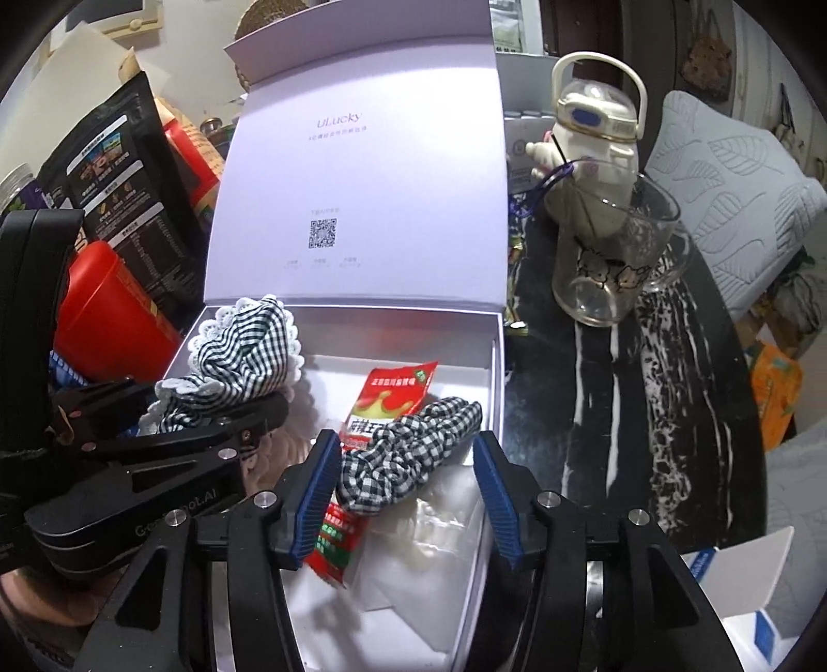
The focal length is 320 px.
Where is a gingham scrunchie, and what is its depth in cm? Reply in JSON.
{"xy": [403, 451], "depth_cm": 13.1}
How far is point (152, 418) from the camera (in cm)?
12.2
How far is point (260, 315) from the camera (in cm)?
15.3
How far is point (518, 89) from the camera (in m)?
0.297
